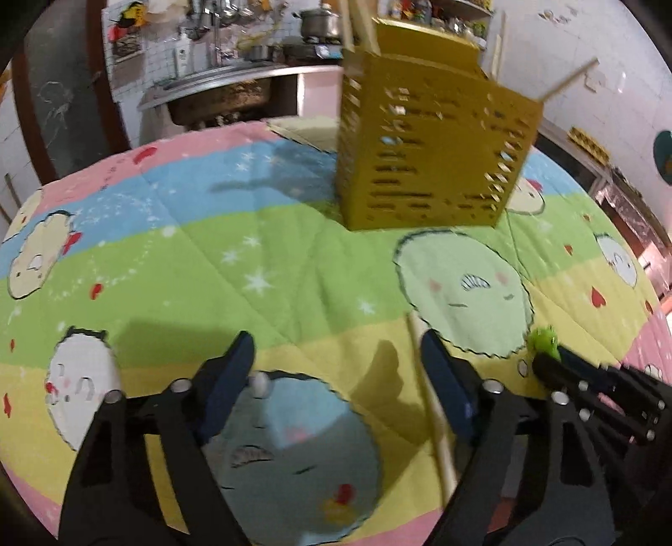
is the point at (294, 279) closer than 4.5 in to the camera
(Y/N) N
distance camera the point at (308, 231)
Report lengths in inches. 7.4 in
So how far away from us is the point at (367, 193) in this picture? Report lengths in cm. 17.3 cm
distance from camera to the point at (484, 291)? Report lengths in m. 0.164 m
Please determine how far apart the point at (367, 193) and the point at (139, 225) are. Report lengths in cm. 19.7 cm
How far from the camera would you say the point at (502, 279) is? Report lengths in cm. 17.3 cm
